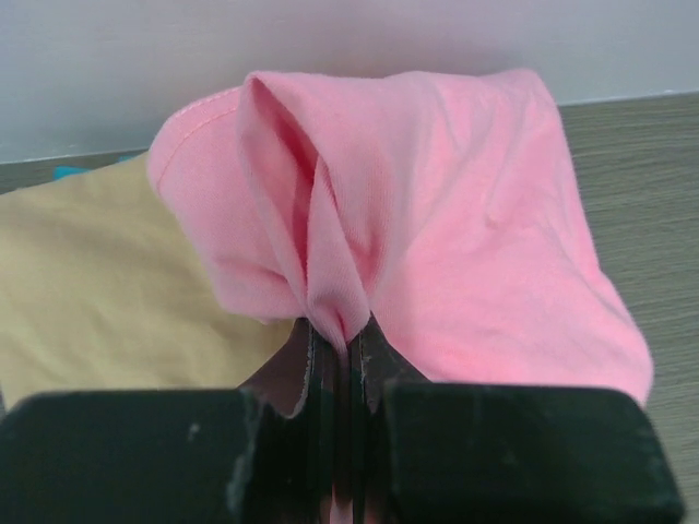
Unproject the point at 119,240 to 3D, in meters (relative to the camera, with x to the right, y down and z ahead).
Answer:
(-0.124, -0.013, 0.229)

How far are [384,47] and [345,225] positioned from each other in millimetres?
156

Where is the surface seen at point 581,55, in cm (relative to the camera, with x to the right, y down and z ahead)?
(13.8, -12.5, 25.3)

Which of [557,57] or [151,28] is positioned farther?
[557,57]

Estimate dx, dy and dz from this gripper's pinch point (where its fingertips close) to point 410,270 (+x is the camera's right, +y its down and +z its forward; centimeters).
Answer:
(3.0, -1.6, 4.1)

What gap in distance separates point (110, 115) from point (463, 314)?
243mm

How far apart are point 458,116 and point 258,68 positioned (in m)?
0.114

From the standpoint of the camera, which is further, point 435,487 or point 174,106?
point 174,106

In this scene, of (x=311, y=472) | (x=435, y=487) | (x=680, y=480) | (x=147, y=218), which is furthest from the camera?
(x=680, y=480)

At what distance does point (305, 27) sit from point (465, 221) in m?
0.123

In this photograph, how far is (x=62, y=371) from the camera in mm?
216

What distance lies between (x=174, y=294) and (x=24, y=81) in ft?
0.462

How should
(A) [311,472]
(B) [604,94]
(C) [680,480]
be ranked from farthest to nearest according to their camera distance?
1. (B) [604,94]
2. (C) [680,480]
3. (A) [311,472]

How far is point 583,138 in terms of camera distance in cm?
30.4

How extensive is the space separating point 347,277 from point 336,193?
0.023 metres

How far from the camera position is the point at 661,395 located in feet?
0.881

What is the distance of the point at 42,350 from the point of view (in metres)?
0.217

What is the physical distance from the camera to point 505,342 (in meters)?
0.198

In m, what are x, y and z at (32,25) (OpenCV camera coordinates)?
(-0.144, -0.108, 0.193)

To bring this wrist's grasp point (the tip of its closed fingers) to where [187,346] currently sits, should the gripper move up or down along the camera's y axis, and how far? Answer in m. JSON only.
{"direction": "down", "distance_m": 0.024}

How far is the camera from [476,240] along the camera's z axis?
204 millimetres

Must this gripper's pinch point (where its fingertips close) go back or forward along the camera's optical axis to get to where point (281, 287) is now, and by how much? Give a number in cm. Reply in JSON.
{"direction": "back", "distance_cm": 2.1}

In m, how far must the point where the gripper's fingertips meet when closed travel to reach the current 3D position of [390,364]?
0.059

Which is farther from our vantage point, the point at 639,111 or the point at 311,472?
the point at 639,111

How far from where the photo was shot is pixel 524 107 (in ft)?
0.739

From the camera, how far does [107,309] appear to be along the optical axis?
22.1cm

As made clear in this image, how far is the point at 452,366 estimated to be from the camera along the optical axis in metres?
0.188
